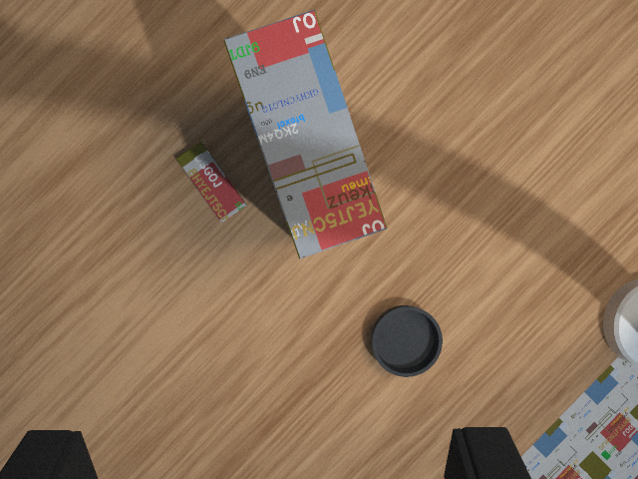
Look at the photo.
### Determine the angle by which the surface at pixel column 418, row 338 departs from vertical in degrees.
90°

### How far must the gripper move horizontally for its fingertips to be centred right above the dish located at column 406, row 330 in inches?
6 inches

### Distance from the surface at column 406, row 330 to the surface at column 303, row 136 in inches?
11 inches

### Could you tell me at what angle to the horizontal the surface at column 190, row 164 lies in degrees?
0°

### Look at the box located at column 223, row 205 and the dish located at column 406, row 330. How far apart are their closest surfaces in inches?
7 inches

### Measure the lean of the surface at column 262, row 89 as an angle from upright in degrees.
90°

